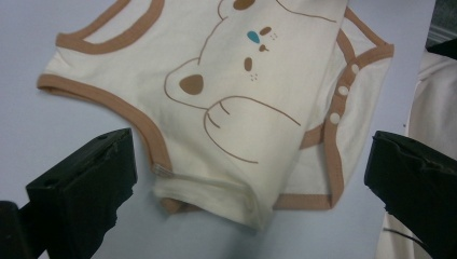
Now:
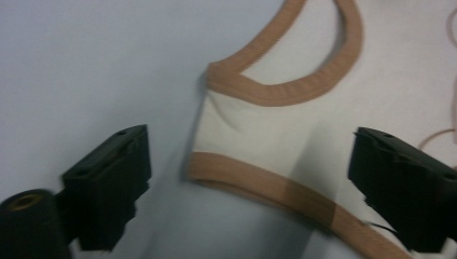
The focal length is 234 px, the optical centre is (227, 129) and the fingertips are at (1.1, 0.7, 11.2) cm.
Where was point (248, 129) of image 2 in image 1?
[78, 65]
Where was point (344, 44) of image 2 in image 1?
[148, 16]
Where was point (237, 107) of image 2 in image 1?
[74, 55]
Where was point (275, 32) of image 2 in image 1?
[108, 16]
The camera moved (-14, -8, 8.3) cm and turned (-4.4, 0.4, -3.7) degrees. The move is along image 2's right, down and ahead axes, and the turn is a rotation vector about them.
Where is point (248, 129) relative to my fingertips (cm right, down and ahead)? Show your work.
Match in image 1: (78, 65)
Lens distortion: small
Without the rotation = (78, 65) rotated by (4.4, -0.4, 3.7) degrees = (77, 35)
Disparity in x = 77 - 248 = -171 px
Pixels from centre = 77 - 227 = -150 px
Depth = (focal length · move right - pixels from centre · move ahead) / disparity = (234 · (-14) - (-150) · 8.3) / (-171) = (-3276 - (-1245)) / (-171) = -2031 / (-171) = 11.9 cm
Right of the camera = (x - centre x) · depth / focal length = (248 - 227) · 11.9 / 234 = 1.1 cm
Down from the camera = (y - centre y) · depth / focal length = (129 - 129) · 11.9 / 234 = 0.0 cm
Offset = (right, down, depth) - fingertips = (1.1, 0.0, 11.9) - (1.1, 0.7, 11.2) = (0.0, -0.7, 0.7) cm
Would closing now pinch that exact spot? maybe
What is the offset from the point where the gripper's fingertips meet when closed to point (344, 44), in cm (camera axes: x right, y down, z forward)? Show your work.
Match in image 1: (148, 16)
Lens distortion: small
Without the rotation = (148, 16) rotated by (4.4, -0.4, 3.7) degrees = (151, -13)
Disparity in x = 151 - 344 = -193 px
Pixels from centre = 151 - 227 = -76 px
Depth = (focal length · move right - pixels from centre · move ahead) / disparity = (234 · (-14) - (-76) · 8.3) / (-193) = (-3276 - (-630.8)) / (-193) = -2645.2 / (-193) = 13.7 cm
Right of the camera = (x - centre x) · depth / focal length = (344 - 227) · 13.7 / 234 = 6.8 cm
Down from the camera = (y - centre y) · depth / focal length = (44 - 129) · 13.7 / 234 = -5.0 cm
Offset = (right, down, depth) - fingertips = (6.8, -5.0, 13.7) - (1.1, 0.7, 11.2) = (5.7, -5.7, 2.5) cm
Would closing now pinch that exact spot? no
